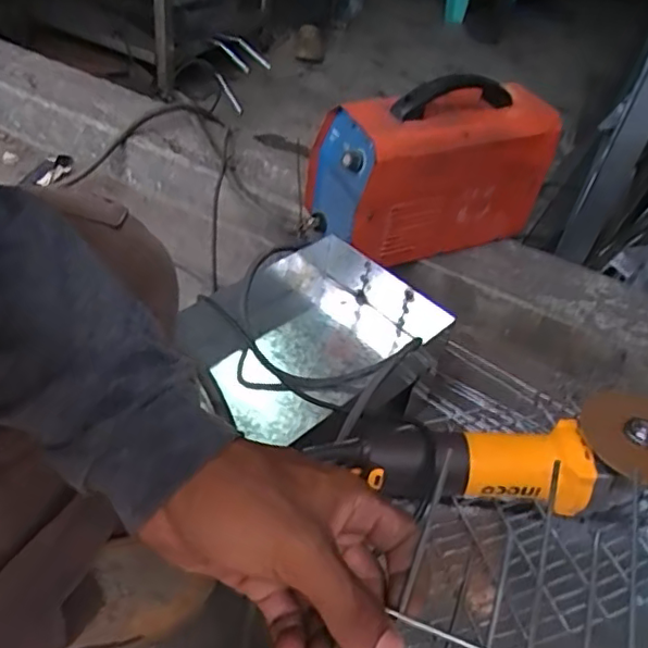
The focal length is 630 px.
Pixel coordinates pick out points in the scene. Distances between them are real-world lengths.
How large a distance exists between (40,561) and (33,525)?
0.166ft

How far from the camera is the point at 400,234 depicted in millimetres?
887

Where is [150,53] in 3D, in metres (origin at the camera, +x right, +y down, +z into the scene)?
(-0.530, -0.825, 1.917)

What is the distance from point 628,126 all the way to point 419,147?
0.667m

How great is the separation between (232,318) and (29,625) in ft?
1.134

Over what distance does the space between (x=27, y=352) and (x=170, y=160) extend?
860mm

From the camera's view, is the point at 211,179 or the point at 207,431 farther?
the point at 211,179

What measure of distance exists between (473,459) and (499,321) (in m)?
0.433

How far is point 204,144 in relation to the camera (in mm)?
1079

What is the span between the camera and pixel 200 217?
1099mm

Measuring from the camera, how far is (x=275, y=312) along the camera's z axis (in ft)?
2.796

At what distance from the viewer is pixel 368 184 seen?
2.689 ft

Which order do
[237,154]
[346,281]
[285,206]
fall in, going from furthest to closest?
[237,154]
[285,206]
[346,281]

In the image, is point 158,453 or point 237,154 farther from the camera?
point 237,154

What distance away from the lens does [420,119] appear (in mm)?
808

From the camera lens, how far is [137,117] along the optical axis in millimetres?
1140

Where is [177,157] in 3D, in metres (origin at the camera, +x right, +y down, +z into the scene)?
(-0.247, -0.282, 1.062)

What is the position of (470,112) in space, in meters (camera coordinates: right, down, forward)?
(0.193, -0.279, 0.829)

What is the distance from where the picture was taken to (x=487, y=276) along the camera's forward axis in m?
0.926

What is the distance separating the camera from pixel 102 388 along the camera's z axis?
26.4 centimetres

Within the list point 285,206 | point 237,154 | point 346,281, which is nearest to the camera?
point 346,281

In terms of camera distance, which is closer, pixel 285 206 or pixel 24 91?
pixel 285 206

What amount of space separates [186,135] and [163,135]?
1.53 inches
